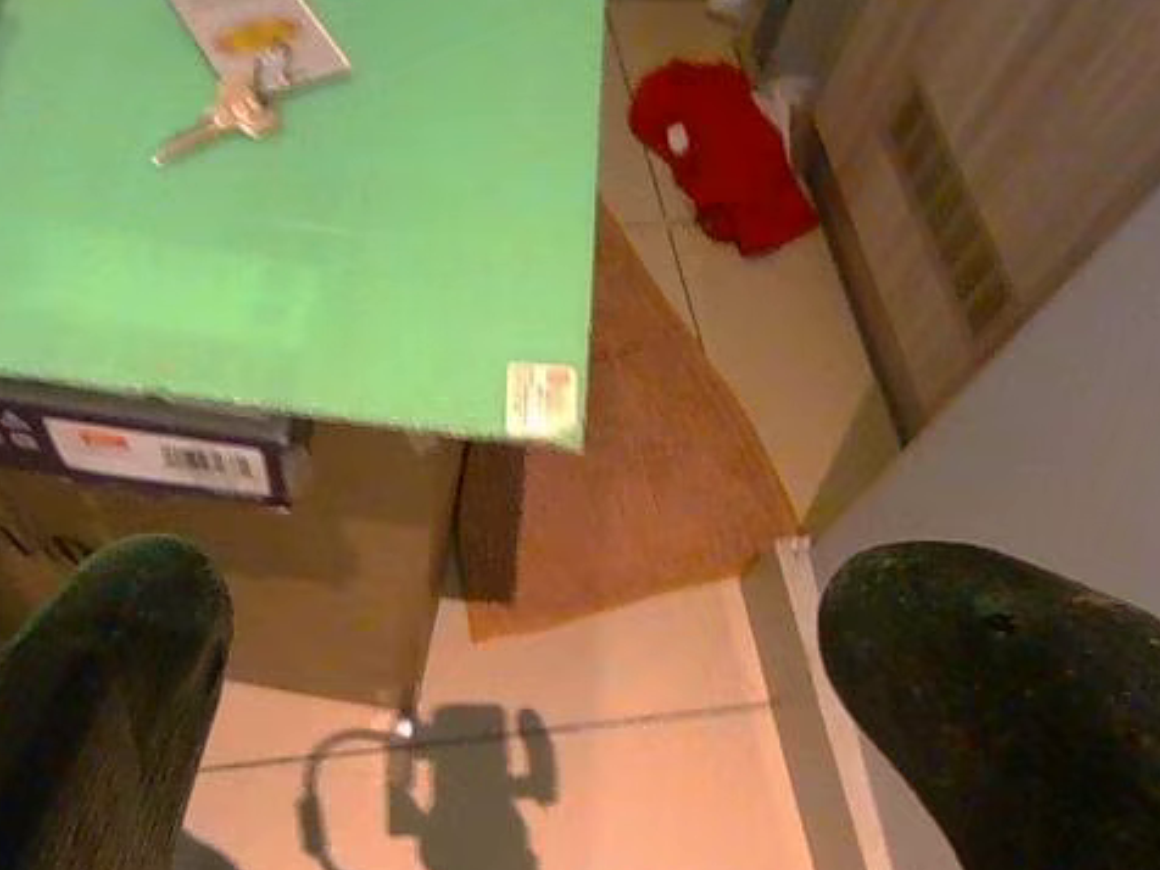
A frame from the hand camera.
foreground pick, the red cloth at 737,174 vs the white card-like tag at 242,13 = white card-like tag
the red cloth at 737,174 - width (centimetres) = 11.3
